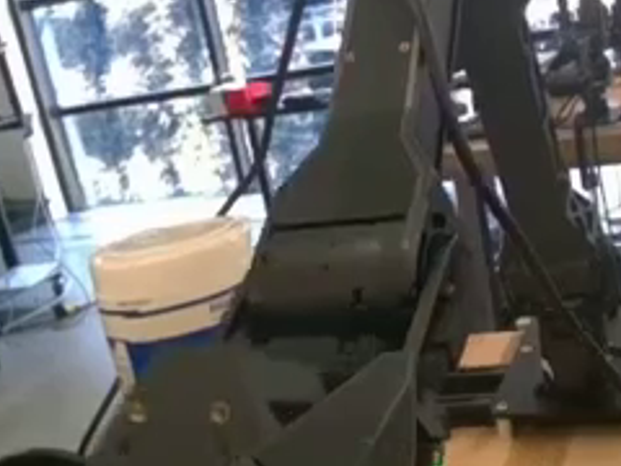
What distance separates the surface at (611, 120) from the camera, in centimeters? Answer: 187.2 centimeters.
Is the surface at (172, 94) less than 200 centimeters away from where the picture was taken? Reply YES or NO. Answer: NO.
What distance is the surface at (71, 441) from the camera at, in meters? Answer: 2.964 meters.
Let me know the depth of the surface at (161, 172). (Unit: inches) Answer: 215.1 inches.
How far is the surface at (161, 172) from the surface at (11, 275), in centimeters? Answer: 118.0 centimeters.
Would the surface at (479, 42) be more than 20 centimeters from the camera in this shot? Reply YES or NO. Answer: YES.
